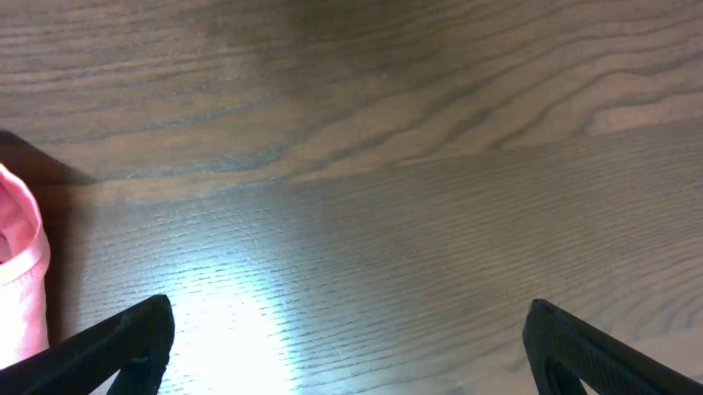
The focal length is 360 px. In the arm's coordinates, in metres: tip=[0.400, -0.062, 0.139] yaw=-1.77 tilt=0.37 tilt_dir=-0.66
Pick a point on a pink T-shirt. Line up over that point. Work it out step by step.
Pink T-shirt: at (23, 237)
Where the gripper would land: (311, 226)
Offset right in the image ≈ -0.166 m
Offset up in the image ≈ 0.000 m
Image right, in the arm's axes = (cos(yaw), sin(yaw)) = (cos(-1.77), sin(-1.77)) = (-0.198, -0.980)
Image up, in the arm's axes = (-sin(yaw), cos(yaw)) = (0.980, -0.198)
Move = offset right × image right + offset up × image up = -0.166 × (-0.198, -0.980) + 0.000 × (0.980, -0.198) = (0.033, 0.163) m
New position = tip + move = (0.400, -0.062) + (0.033, 0.163) = (0.433, 0.101) m
Length of the move = √(0.033² + 0.163²) = 0.166 m
Already lined up (within 0.02 m)? 0.166 ≥ 0.02, so no
